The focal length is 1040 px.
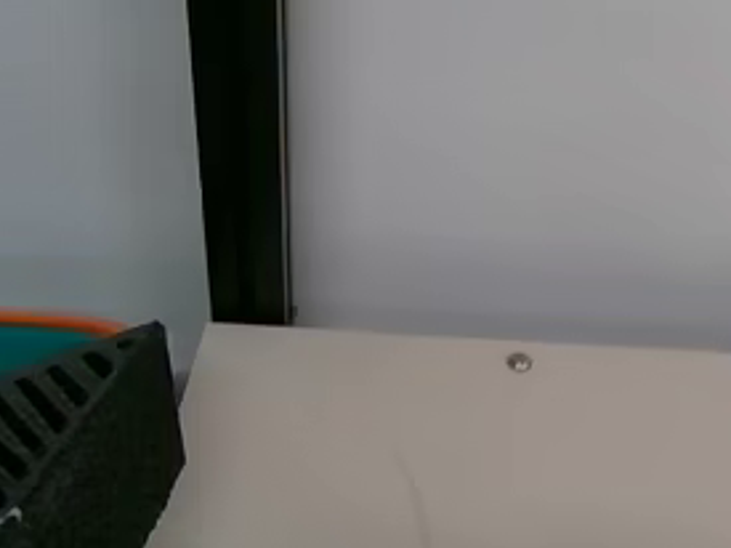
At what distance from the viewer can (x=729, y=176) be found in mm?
550

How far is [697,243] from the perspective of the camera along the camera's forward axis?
57.3cm

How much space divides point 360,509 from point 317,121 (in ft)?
0.681

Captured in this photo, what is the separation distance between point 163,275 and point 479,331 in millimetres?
183

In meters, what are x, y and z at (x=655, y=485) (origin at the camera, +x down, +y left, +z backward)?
(0.099, -0.136, -0.470)

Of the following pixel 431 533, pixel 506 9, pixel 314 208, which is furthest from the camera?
pixel 314 208

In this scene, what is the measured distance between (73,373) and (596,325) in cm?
51.4

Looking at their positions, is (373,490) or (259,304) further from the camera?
(259,304)

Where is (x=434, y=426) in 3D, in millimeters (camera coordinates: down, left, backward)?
(74, -34, -501)

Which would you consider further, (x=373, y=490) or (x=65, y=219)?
(x=65, y=219)

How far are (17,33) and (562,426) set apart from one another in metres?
0.327

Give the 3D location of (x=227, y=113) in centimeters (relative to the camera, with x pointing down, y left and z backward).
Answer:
(-7.4, 6.2, -50.5)

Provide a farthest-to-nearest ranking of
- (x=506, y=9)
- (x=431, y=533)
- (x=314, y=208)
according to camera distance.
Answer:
(x=314, y=208) → (x=506, y=9) → (x=431, y=533)

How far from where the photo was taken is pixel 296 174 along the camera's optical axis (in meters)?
0.572

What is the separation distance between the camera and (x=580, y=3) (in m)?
0.509

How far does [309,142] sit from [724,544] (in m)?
0.292

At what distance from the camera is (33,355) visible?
0.496 m

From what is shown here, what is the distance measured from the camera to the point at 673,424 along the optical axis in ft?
1.651

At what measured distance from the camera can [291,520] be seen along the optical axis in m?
0.454

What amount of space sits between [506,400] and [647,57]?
18.9 centimetres

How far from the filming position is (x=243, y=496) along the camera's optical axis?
46.6cm

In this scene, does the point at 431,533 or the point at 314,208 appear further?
the point at 314,208

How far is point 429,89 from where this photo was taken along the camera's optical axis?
1.773 ft
